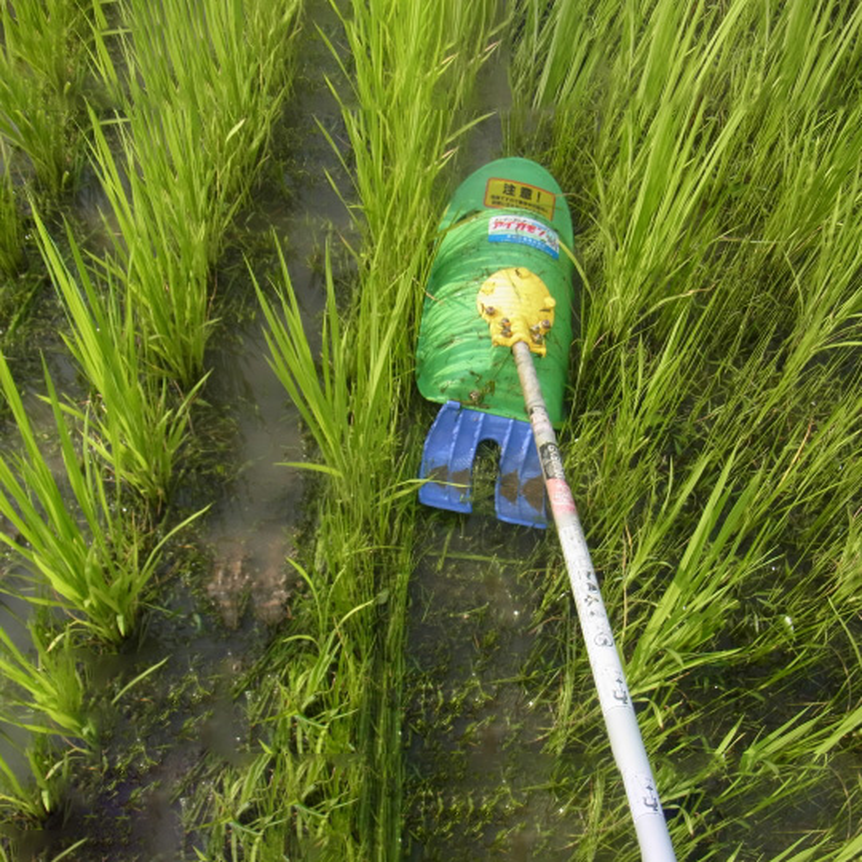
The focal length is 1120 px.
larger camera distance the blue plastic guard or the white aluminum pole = the blue plastic guard
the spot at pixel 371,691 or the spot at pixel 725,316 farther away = the spot at pixel 725,316
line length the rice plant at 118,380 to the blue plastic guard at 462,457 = 2 feet
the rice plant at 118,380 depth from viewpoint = 5 feet
